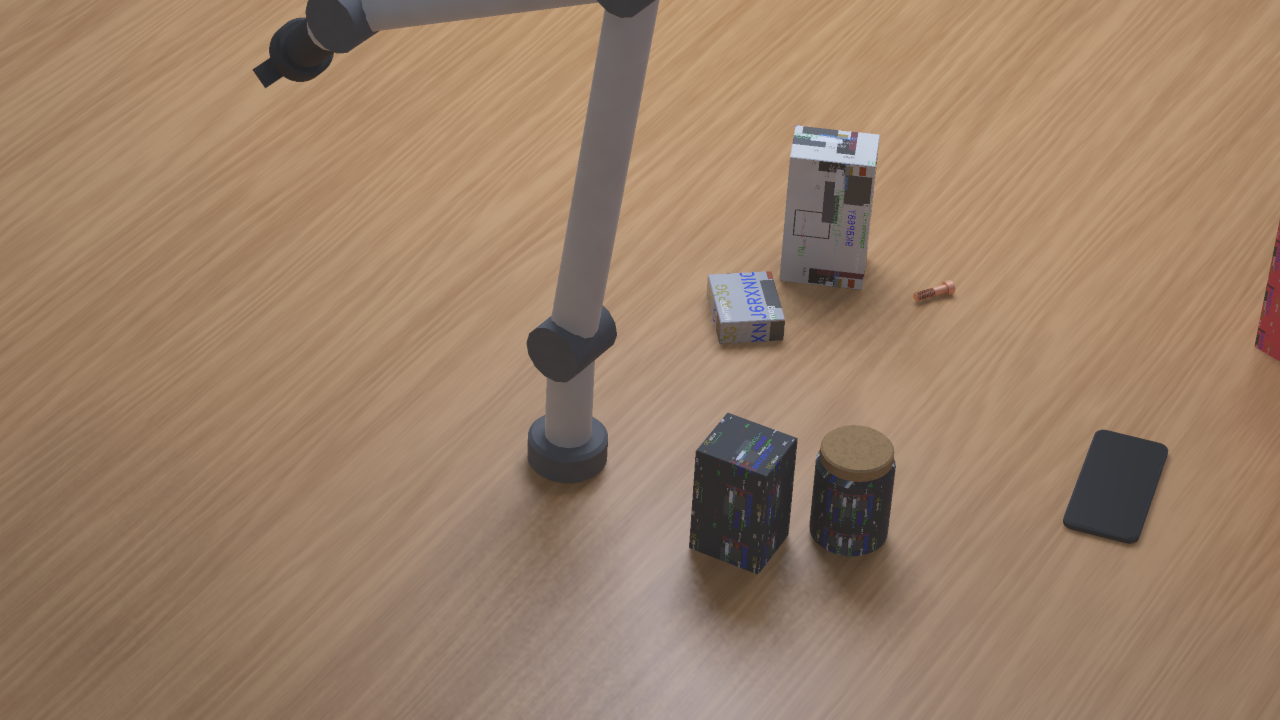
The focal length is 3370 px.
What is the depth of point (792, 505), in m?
3.349
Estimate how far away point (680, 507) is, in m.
3.339
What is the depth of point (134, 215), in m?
3.680
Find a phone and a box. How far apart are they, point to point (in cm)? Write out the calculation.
Phone: at (1115, 486), depth ≈ 338.1 cm
Box: at (745, 307), depth ≈ 355.1 cm
Difference in the image plane ≈ 40.9 cm
Depth difference = 355.1 − 338.1 = 17.0 cm
Straight-line distance = √(difference in the image plane² + depth difference²) = √(40.9² + 17.0²) = 44.3 cm
